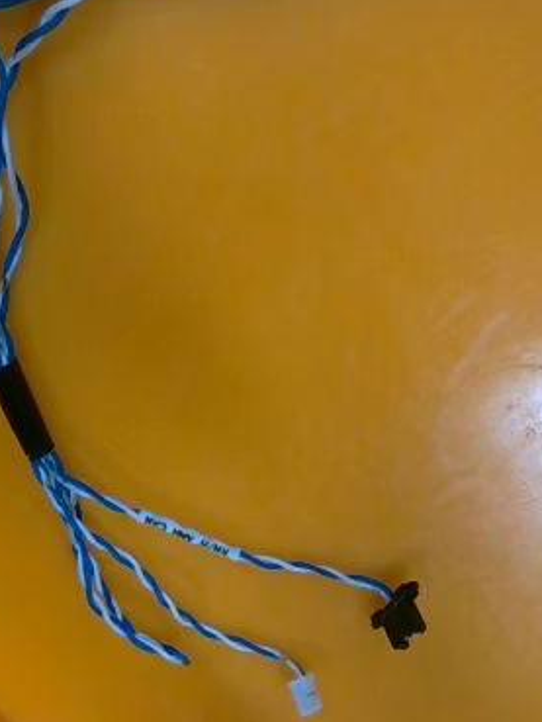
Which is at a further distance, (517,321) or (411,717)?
(411,717)

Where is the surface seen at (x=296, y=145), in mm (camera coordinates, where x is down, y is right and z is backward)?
(-39, 5, -142)

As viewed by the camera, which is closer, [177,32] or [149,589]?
[177,32]

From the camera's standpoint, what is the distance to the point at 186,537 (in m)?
0.16

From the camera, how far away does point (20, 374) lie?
0.489ft

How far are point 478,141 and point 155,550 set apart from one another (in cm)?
10.4

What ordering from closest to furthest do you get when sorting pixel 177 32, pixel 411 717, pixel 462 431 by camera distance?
pixel 177 32 < pixel 462 431 < pixel 411 717

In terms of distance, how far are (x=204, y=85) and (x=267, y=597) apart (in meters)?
0.10

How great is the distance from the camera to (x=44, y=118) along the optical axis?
140 millimetres

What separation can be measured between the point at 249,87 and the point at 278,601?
0.10 metres

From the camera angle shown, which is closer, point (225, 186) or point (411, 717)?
point (225, 186)

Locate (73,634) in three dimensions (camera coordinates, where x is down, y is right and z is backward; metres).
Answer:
(0.061, -0.044, -0.169)

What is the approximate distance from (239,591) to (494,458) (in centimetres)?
6.2

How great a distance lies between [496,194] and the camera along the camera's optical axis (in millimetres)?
146

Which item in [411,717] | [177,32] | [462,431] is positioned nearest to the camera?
[177,32]

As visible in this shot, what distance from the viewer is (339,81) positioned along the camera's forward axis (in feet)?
0.46

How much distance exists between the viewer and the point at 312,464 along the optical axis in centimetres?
15.9

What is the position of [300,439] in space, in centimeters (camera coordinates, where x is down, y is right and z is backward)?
(1.6, 0.6, -15.8)

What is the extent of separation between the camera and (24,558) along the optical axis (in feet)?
0.54

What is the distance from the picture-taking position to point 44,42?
13.7 cm

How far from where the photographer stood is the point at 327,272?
0.15 m

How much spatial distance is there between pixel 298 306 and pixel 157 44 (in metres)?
0.05

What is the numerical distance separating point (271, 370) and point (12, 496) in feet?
0.20
